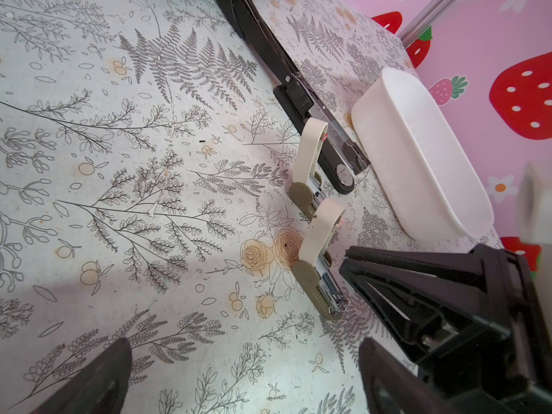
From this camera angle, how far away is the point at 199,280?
16.6 centimetres

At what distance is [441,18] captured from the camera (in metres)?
0.737

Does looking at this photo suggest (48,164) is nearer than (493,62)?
Yes

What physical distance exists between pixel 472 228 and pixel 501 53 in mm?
527

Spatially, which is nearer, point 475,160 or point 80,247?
point 80,247

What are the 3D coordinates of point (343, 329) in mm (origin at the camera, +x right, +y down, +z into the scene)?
(64, 111, 231)

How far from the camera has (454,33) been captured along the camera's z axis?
0.711 metres

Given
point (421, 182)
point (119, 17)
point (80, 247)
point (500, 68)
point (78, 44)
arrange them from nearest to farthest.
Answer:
point (80, 247) → point (78, 44) → point (119, 17) → point (421, 182) → point (500, 68)

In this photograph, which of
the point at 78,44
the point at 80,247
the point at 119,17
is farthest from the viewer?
the point at 119,17

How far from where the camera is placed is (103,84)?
6.93 inches

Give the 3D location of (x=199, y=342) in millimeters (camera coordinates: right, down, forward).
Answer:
(-53, 87, 152)

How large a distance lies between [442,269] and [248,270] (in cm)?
13.7

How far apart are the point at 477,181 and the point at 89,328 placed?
51.4cm

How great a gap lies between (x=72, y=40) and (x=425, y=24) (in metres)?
0.900

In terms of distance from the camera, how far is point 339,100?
39.7 cm

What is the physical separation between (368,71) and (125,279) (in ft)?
1.821

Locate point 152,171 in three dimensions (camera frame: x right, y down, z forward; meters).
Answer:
(-0.098, -0.026, 0.174)

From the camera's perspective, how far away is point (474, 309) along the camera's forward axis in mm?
142

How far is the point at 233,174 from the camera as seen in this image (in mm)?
220

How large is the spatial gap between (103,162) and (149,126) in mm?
49

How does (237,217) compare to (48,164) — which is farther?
(237,217)

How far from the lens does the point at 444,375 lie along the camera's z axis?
15.8 centimetres

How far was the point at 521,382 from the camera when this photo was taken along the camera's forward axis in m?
0.123
